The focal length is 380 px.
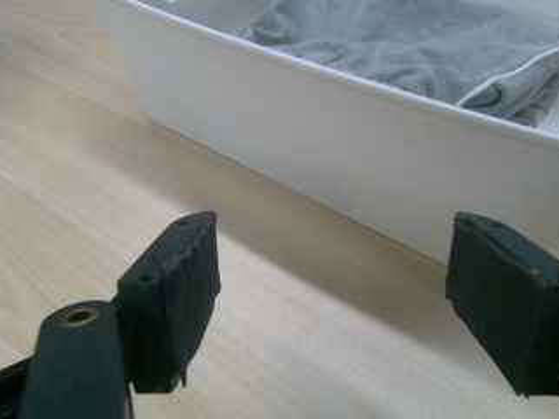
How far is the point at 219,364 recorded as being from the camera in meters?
0.165

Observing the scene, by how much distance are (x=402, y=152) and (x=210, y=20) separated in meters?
0.216

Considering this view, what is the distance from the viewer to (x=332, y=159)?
0.563 feet

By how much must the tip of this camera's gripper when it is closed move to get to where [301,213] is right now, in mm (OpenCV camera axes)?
(-2, -4, 99)

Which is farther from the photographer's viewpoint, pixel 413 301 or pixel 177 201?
pixel 177 201

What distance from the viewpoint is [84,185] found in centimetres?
23.4

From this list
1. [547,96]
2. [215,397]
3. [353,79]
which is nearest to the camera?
[353,79]

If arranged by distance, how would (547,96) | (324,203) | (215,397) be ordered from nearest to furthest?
1. (215,397)
2. (324,203)
3. (547,96)

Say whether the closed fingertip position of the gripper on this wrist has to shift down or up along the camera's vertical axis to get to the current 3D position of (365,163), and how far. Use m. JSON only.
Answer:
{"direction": "up", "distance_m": 0.026}

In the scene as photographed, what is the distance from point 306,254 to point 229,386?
7.2 centimetres

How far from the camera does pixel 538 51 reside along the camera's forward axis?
0.203 meters

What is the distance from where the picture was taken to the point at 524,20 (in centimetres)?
23.3

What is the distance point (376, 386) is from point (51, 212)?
0.197 meters

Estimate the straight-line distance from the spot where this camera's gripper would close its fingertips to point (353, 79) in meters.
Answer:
0.057

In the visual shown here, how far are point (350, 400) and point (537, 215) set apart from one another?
0.325 feet

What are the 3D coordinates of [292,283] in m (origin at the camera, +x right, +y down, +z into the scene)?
(0.007, 0.036, 0.186)

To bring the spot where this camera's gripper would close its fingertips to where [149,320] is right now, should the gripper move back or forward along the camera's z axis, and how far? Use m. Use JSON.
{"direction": "back", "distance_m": 0.044}

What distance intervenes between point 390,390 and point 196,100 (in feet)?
0.548

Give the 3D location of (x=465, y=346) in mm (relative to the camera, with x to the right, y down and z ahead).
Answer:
(81, 60, 161)

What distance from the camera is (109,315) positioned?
6.6cm

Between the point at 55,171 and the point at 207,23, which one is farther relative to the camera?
the point at 207,23

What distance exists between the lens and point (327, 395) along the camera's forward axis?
0.504ft

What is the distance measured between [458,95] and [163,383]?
0.650ft

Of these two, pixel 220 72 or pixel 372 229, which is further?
pixel 372 229

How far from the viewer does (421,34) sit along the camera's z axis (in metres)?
0.263

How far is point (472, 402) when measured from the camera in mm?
148

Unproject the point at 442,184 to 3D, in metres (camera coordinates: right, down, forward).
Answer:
(0.060, -0.009, 0.136)
